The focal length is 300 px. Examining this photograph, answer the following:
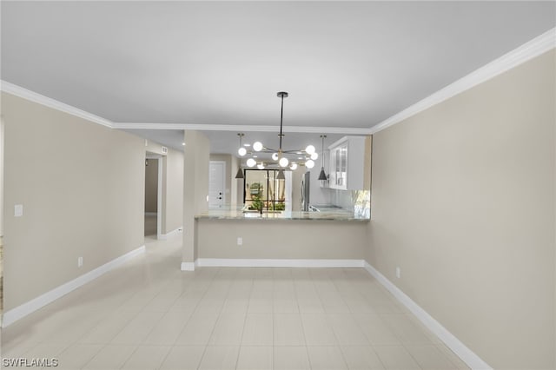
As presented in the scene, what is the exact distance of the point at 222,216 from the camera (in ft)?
16.2

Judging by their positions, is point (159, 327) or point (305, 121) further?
point (305, 121)

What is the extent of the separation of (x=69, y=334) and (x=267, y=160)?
753cm

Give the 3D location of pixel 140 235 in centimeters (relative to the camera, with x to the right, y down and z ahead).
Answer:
(-267, 99, 585)

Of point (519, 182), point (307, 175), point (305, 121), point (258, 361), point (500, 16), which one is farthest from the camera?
point (307, 175)

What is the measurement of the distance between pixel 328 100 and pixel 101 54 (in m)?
2.13

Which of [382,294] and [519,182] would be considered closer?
[519,182]

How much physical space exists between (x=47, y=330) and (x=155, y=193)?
954 cm

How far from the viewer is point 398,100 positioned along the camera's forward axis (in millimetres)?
3213

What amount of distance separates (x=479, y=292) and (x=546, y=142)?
1205 millimetres

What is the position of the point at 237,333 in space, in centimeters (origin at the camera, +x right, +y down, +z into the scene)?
(-38, 141, 287)

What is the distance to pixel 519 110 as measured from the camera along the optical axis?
1973 mm

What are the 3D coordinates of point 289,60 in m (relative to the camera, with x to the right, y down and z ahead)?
(0.09, -0.92, 2.22)

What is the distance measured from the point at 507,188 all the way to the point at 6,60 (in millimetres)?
3755

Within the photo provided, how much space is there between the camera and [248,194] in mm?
10461

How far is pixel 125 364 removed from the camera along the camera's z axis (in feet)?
7.74

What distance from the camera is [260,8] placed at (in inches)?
61.8

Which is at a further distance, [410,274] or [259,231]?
[259,231]

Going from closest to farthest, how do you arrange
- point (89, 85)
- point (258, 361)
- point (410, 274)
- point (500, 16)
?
point (500, 16) → point (258, 361) → point (89, 85) → point (410, 274)

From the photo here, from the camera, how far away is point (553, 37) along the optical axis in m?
1.75

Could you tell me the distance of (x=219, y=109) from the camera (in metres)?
3.72

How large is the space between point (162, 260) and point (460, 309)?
15.2 feet

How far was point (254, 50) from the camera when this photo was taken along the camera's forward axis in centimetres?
207
